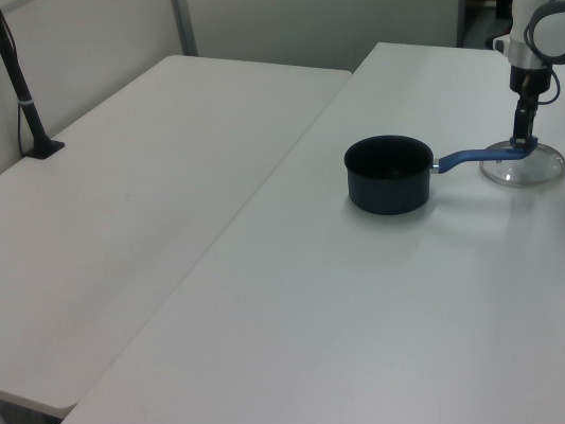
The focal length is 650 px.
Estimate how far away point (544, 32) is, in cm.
101.9
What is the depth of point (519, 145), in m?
1.260
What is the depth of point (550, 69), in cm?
119.1
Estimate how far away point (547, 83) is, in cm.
120.0
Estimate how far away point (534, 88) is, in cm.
119.5
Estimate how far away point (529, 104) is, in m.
1.212
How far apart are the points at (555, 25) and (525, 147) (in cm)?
30.8
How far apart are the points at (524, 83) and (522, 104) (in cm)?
4.1
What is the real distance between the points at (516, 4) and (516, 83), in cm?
14.6
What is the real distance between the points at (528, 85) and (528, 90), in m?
0.011
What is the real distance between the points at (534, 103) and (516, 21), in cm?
16.7
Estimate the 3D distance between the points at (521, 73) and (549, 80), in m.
0.060
